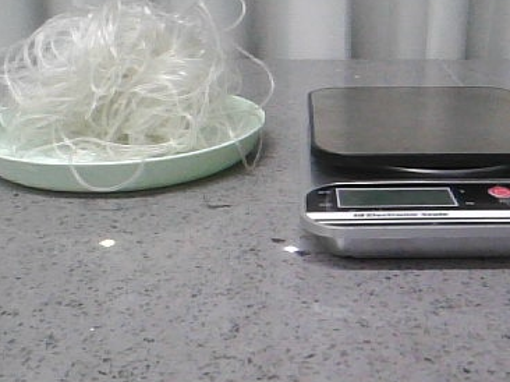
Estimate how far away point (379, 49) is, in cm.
83.6
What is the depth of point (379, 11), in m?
0.82
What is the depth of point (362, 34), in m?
0.83
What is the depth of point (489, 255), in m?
0.30
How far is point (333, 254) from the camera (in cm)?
30.3
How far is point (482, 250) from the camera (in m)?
0.30
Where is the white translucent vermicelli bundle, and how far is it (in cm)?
(91, 87), 41.1 cm
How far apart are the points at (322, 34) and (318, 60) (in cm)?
2.9
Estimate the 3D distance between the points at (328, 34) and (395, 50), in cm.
11.1
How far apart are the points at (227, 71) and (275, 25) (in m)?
0.09
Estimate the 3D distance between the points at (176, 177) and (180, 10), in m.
0.49
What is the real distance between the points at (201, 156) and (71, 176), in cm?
7.0
